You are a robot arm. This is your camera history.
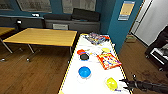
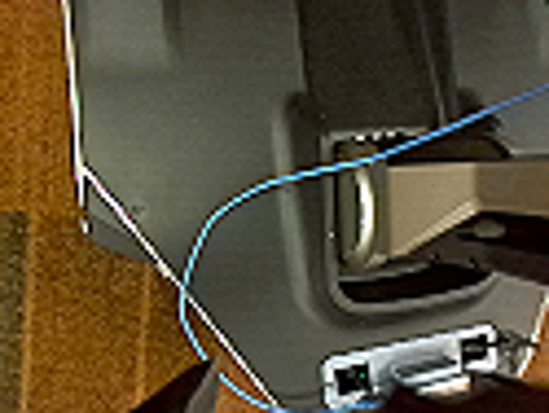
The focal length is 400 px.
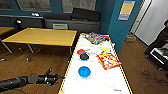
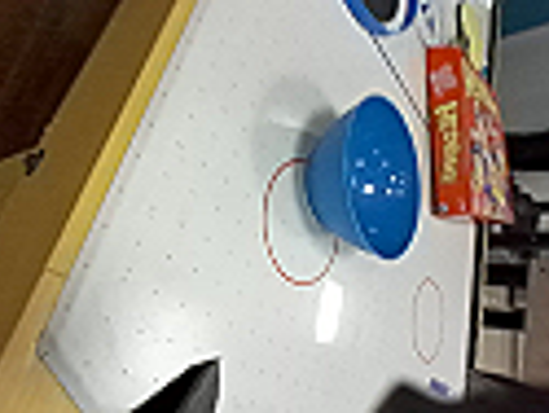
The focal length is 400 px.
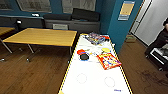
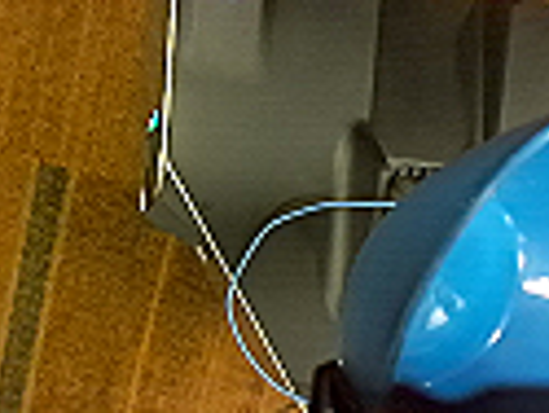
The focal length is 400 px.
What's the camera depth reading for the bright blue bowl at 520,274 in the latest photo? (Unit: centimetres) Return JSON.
{"result_cm": 17.4}
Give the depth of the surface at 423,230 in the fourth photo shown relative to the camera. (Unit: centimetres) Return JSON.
{"result_cm": 62.9}
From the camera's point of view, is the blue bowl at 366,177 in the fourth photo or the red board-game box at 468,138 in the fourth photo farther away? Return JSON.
{"result": "red board-game box"}
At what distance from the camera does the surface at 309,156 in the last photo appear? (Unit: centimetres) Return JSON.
{"result_cm": 43.9}
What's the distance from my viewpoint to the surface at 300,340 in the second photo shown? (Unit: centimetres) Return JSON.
{"result_cm": 40.7}
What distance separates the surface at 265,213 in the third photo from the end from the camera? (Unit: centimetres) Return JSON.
{"result_cm": 35.8}
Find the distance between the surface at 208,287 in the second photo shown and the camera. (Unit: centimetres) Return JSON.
{"result_cm": 38.5}
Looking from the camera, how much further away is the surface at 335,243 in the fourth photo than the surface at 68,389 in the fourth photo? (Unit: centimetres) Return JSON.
{"result_cm": 21.8}
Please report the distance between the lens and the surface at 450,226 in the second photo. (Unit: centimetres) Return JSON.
{"result_cm": 28.7}
